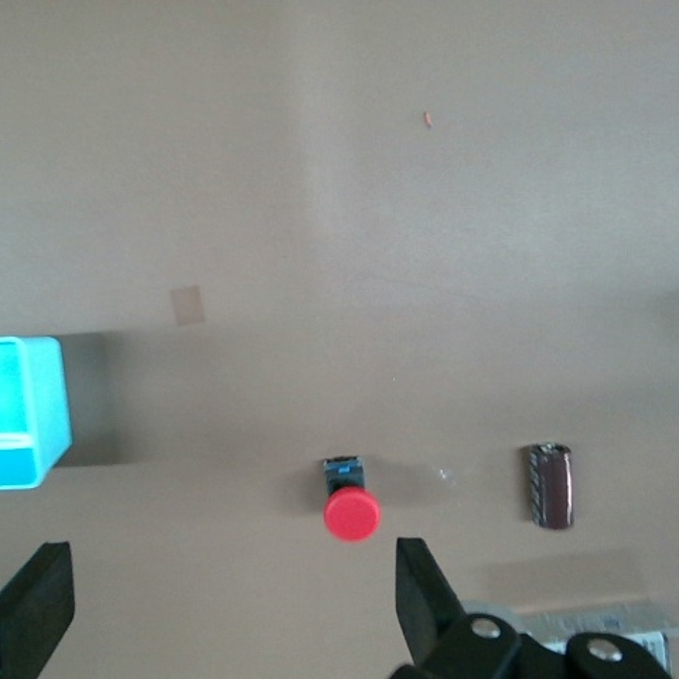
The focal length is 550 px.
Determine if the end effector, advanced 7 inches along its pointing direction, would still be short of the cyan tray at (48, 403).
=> yep
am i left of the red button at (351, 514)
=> yep
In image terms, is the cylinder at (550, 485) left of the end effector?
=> nope
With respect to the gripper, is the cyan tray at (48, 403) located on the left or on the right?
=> left
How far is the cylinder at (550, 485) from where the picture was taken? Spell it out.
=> seventeen inches
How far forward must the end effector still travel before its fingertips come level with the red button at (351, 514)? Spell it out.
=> eight inches
